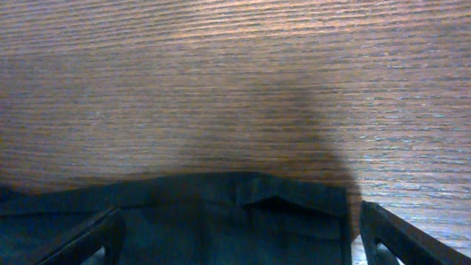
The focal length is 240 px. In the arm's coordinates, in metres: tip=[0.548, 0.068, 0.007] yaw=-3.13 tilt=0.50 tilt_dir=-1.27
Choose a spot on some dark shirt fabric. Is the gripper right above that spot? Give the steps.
Dark shirt fabric: pixel (236, 217)
Where the gripper would land: (236, 212)
Gap right in the image ≈ 0.000 m
Gap up in the image ≈ -0.002 m
Image right, in the arm's axes = (cos(yaw), sin(yaw)) = (cos(-3.13), sin(-3.13)) = (-1.000, -0.012)
Image up, in the arm's axes = (-sin(yaw), cos(yaw)) = (0.012, -1.000)
Move = gap right × image right + gap up × image up = 0.000 × (-1.000, -0.012) + (-0.002) × (0.012, -1.000) = (0.000, 0.002) m
Goal = tip + move = (0.548, 0.068) + (0.000, 0.002) = (0.548, 0.070) m
Length of the move = √(0.000² + 0.002²) = 0.002 m
Lined up (within 0.02 m)? 0.002 < 0.02, so yes
